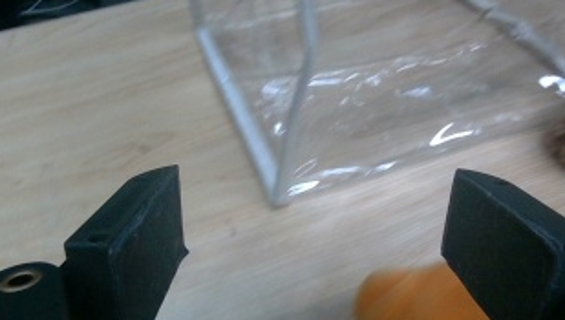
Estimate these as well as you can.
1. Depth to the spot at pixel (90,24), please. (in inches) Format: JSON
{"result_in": 14.5}
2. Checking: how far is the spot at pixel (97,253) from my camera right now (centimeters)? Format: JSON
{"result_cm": 6.3}
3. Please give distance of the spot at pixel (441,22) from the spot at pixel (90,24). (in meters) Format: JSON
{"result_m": 0.315}
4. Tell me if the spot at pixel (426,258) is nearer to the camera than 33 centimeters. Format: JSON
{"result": true}
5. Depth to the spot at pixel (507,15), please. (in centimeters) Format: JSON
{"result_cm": 35.9}
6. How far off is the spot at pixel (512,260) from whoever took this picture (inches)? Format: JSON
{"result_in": 3.0}
